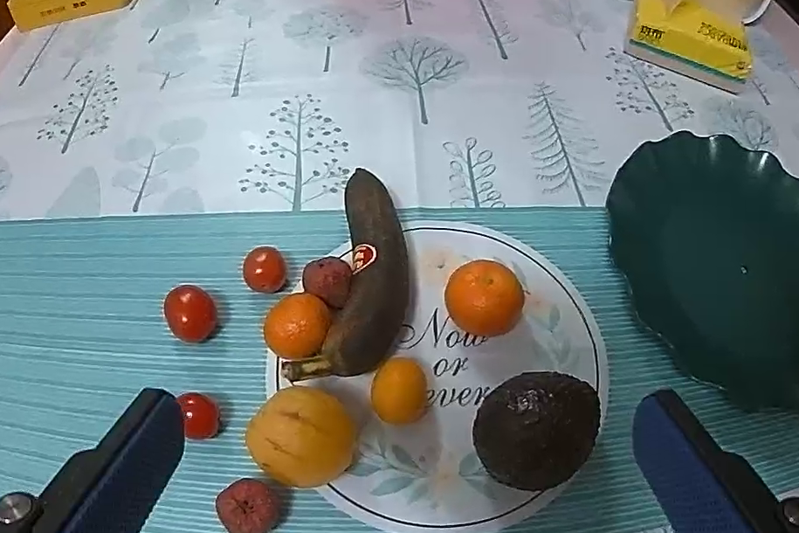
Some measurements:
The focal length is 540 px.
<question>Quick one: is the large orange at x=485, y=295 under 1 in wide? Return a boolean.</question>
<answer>False</answer>
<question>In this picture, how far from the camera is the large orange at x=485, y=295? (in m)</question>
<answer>0.295</answer>
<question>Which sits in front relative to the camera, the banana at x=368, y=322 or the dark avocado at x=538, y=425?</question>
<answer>dark avocado</answer>
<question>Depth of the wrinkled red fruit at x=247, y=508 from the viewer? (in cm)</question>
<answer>23.1</answer>
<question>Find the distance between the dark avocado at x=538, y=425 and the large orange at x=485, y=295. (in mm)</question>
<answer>85</answer>
